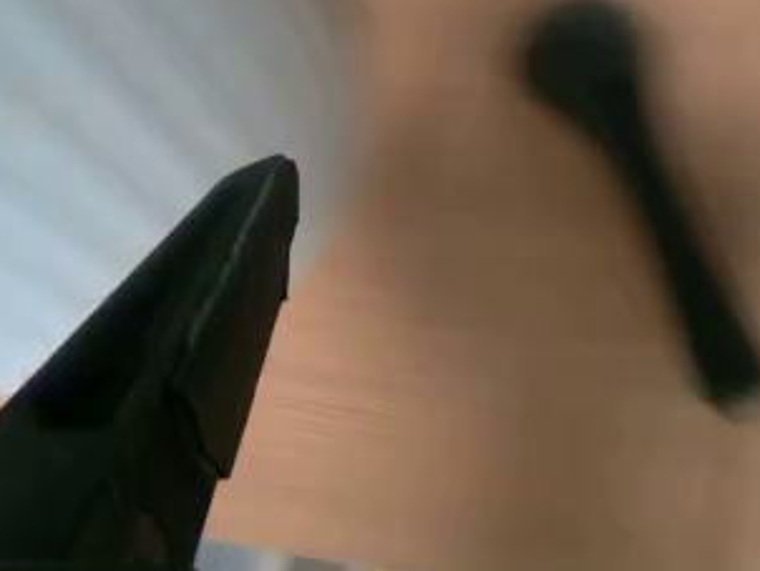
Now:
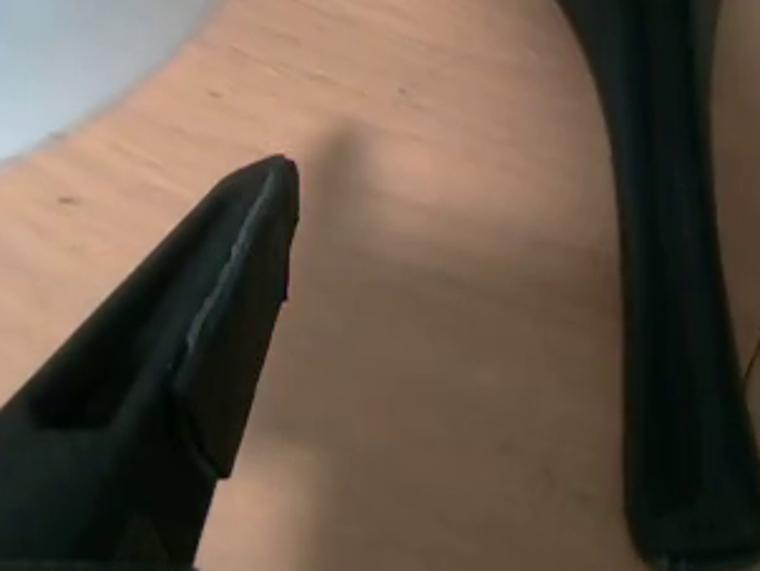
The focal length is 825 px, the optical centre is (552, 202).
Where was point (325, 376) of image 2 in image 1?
[489, 387]
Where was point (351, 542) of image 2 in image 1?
[541, 478]
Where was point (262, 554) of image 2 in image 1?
[492, 502]
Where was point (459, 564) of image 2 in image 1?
[609, 470]
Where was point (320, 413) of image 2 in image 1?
[495, 411]
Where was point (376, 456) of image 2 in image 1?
[537, 425]
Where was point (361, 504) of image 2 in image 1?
[539, 455]
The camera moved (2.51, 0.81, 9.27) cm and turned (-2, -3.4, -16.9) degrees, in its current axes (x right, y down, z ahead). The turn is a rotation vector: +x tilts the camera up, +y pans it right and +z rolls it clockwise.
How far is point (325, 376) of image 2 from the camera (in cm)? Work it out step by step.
Same point in image 1: (489, 387)
Lens distortion: small
Without the rotation = (489, 387) rotated by (2, 3.4, 16.9) degrees = (491, 338)
Shift in x = 491 - 325 = 166 px
Pixels from centre = 491 - 552 = -61 px
Depth = (focal length · move right - pixels from centre · move ahead) / shift = (825 · 2.51 - (-61) · 9.27) / 166 = (2070.75 - (-565.47)) / 166 = 2636.22 / 166 = 15.9 cm
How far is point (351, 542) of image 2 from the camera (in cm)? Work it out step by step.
Same point in image 1: (541, 478)
Lens distortion: small
Without the rotation = (541, 478) rotated by (2, 3.4, 16.9) degrees = (515, 438)
Shift in x = 515 - 351 = 164 px
Pixels from centre = 515 - 552 = -37 px
Depth = (focal length · move right - pixels from centre · move ahead) / shift = (825 · 2.51 - (-37) · 9.27) / 164 = (2070.75 - (-342.99)) / 164 = 2413.74 / 164 = 14.7 cm
